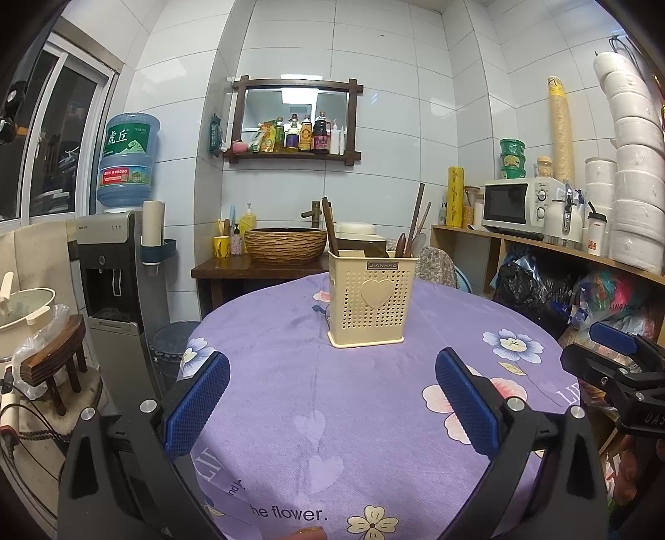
Is the purple floral table near column 291, row 374 further back in the scene than the spot at pixel column 482, row 83?
No
What is the distance between the camera and the spot at pixel column 379, row 494? Use centimetres.
About 15.9 cm
i need the depth for the spot at pixel column 378, row 485
Use centimetres.
About 16.8 cm
What's the range from the camera to the spot at pixel column 425, row 202? Use centimetres.
About 149.5 cm
Please tell me the depth of the spot at pixel column 315, row 111 as seen from the camera. Use centimetres.
About 127.5 cm
How distant is the spot at pixel column 425, row 202 from the purple floral table near column 291, row 374? Use centimetres.
About 146.0 cm
Along the viewing direction, how far away is the spot at pixel column 263, row 87? Use centimetres.
About 116.6 cm
Work out how far the spot at pixel column 478, row 267 is from the camera's viewpoint. Use centimetres.
About 131.9 cm
